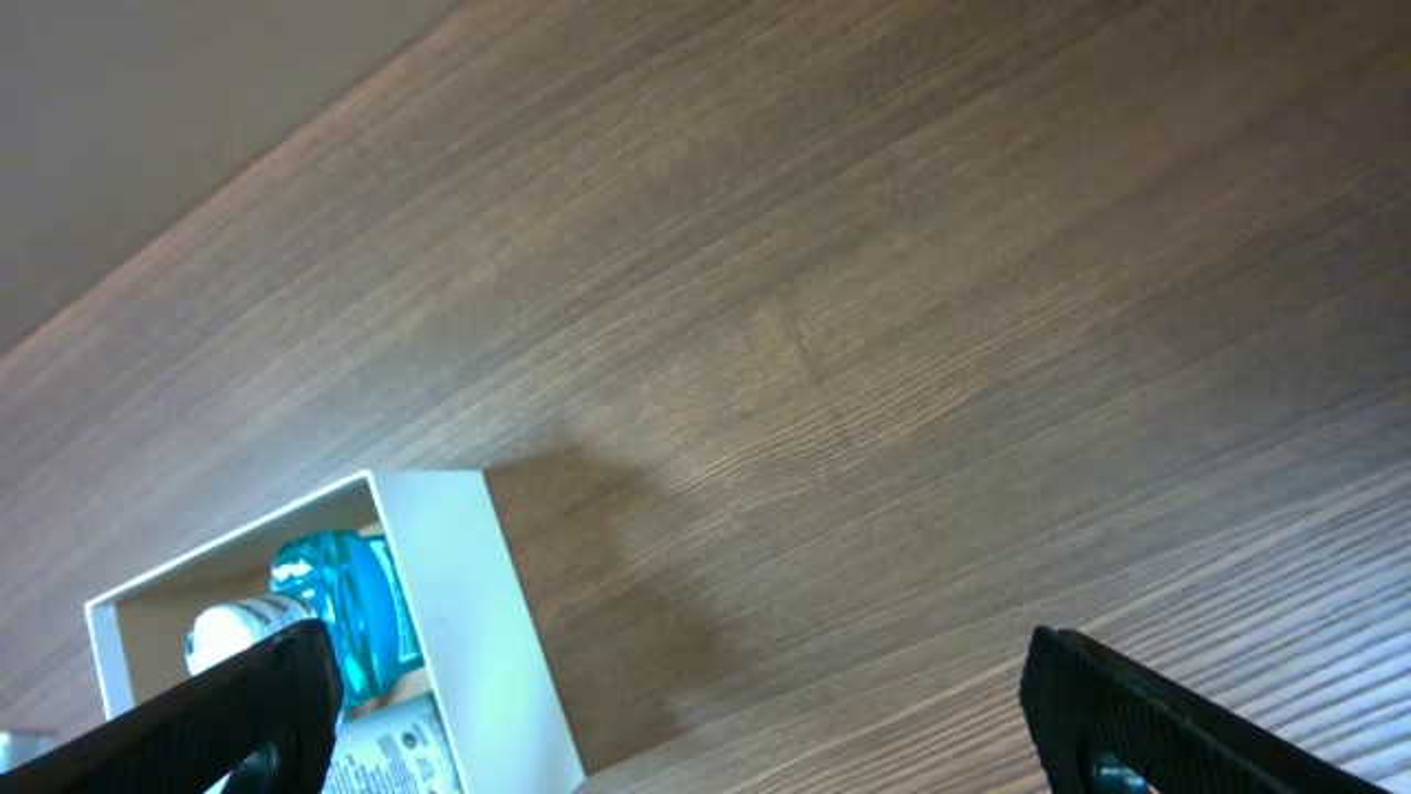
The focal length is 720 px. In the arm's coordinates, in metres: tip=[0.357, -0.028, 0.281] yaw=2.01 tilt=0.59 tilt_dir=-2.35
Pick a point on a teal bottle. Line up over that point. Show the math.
Teal bottle: pixel (331, 570)
Where the gripper would land: (825, 529)
Offset right in the picture ≈ -0.200 m
Offset up in the picture ≈ -0.014 m
Picture right, in the arm's axes = (cos(yaw), sin(yaw)) = (cos(2.01), sin(2.01)) = (-0.425, 0.905)
Picture up, in the arm's axes = (-sin(yaw), cos(yaw)) = (-0.905, -0.425)
Move = offset right × picture right + offset up × picture up = -0.200 × (-0.425, 0.905) + (-0.014) × (-0.905, -0.425) = (0.098, -0.175) m
New position = tip + move = (0.357, -0.028) + (0.098, -0.175) = (0.455, -0.203) m
Length of the move = √(0.098² + (-0.175)²) = 0.201 m
Lined up before the move (within 0.02 m)? 0.201 ≥ 0.02, so no
